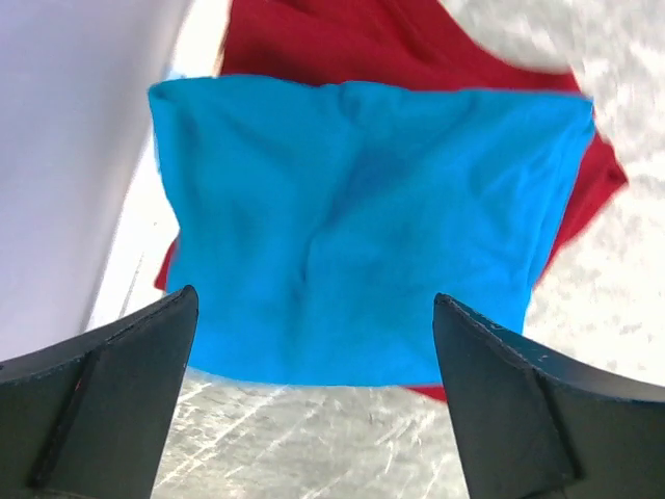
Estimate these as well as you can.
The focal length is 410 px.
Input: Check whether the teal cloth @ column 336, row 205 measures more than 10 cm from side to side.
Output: yep
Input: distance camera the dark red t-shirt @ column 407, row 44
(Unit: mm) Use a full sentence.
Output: Along the camera's viewing axis, the dark red t-shirt @ column 407, row 44 is 240 mm out.
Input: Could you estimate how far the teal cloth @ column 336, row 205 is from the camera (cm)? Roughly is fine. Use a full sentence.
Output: Along the camera's viewing axis, the teal cloth @ column 336, row 205 is 24 cm out.
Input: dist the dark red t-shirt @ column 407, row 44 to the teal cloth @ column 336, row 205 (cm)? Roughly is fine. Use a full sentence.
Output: As the crow flies, the dark red t-shirt @ column 407, row 44 to the teal cloth @ column 336, row 205 is 10 cm.
